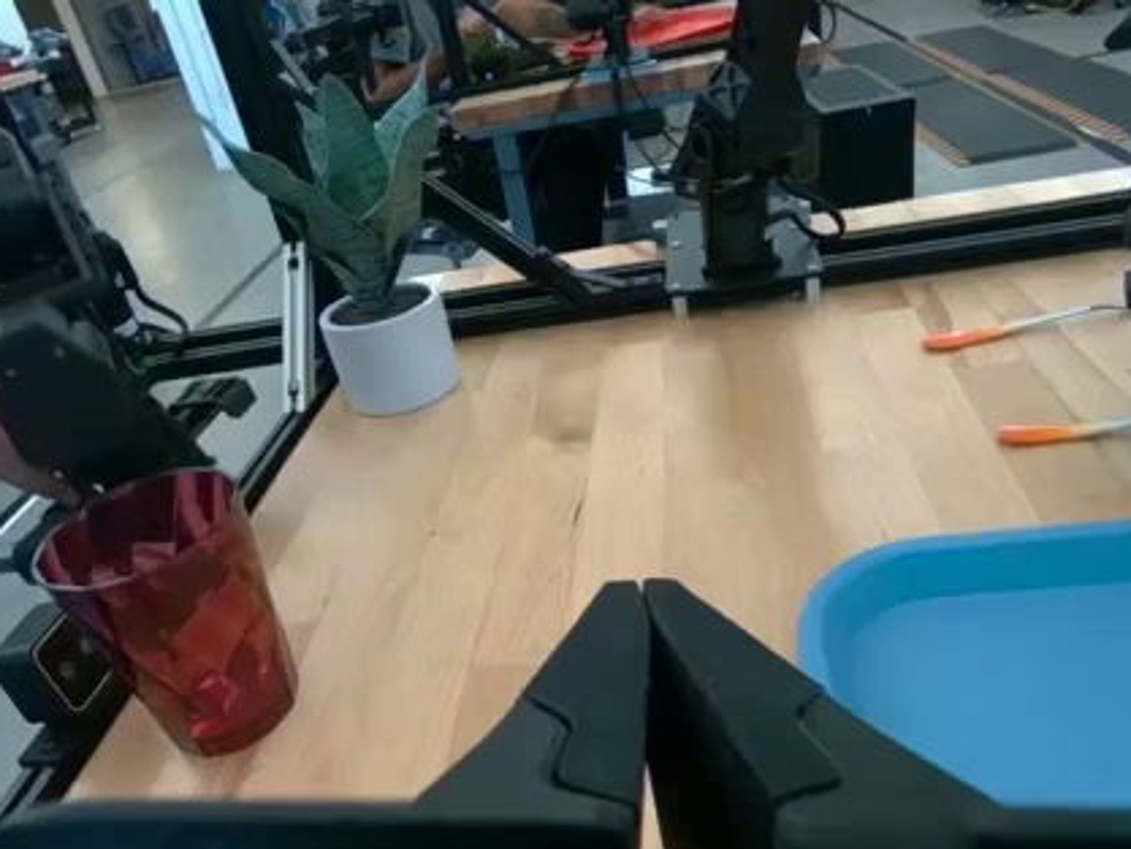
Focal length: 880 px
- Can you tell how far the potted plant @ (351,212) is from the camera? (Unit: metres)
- 0.642 m
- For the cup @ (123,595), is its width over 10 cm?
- No
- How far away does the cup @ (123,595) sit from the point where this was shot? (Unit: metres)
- 0.350 m
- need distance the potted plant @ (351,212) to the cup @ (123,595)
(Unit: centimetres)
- 38.1 cm
